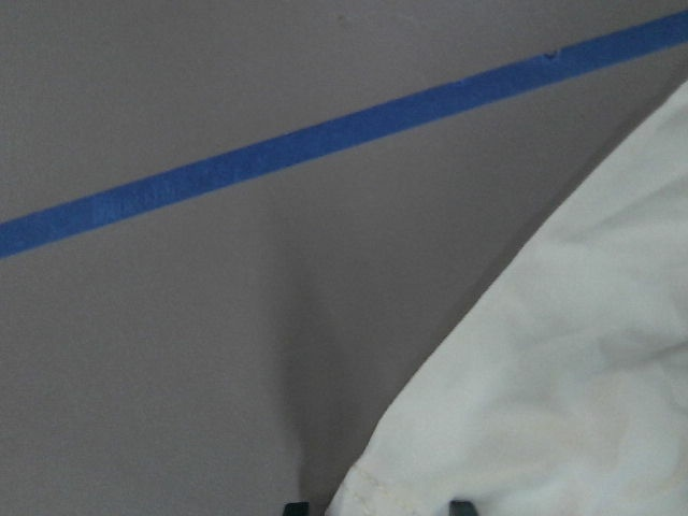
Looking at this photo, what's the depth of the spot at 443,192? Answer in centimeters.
In camera coordinates, the spot at 443,192 has a depth of 15.8 cm.

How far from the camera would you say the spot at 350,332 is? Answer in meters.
The spot at 350,332 lies at roughly 0.157 m from the camera.

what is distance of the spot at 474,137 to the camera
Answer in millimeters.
The spot at 474,137 is at a depth of 158 mm.

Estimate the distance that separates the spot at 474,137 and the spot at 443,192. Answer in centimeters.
The spot at 474,137 and the spot at 443,192 sit about 2.0 cm from each other.

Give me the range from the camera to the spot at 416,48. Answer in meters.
The depth of the spot at 416,48 is 0.156 m.

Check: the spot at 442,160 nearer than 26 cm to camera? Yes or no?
yes

